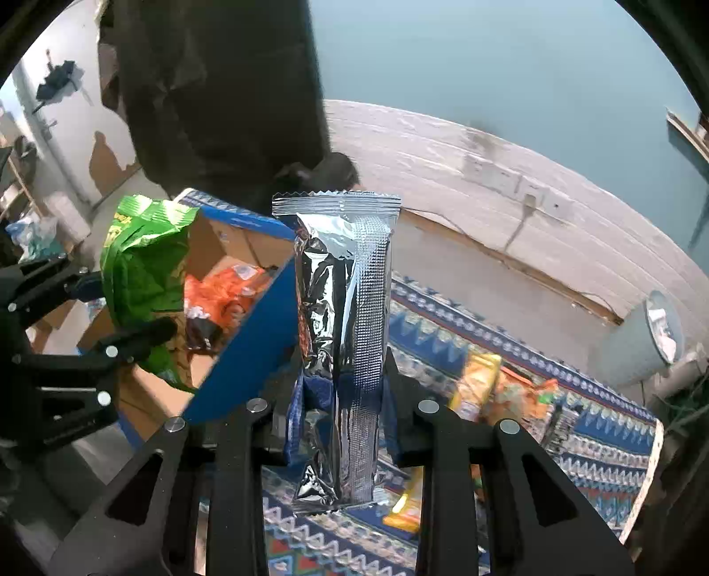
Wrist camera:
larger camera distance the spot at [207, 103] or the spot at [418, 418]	the spot at [207, 103]
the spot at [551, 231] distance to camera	63.7cm
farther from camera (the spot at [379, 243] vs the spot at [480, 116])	the spot at [480, 116]
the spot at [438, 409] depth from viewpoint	7.7cm
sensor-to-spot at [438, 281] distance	83.5cm
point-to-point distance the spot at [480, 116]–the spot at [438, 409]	75.3cm
